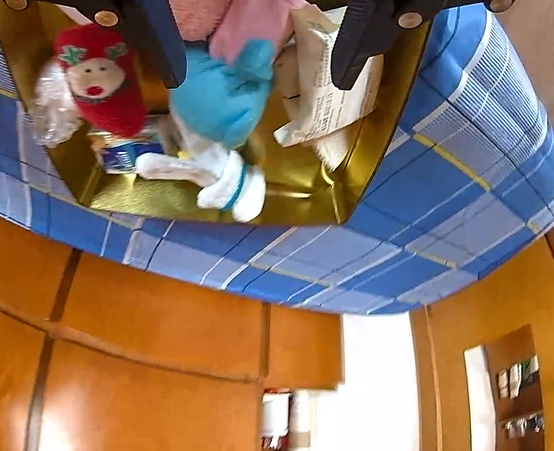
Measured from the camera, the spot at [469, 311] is 54.6 in away.
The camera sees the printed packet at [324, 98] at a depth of 6.9 in.
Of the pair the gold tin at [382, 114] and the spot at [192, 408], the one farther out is the spot at [192, 408].
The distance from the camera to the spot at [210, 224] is 15.3 in.
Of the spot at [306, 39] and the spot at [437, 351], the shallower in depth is the spot at [306, 39].
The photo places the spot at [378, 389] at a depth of 52.8 in.
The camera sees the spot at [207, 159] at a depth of 9.7 in.
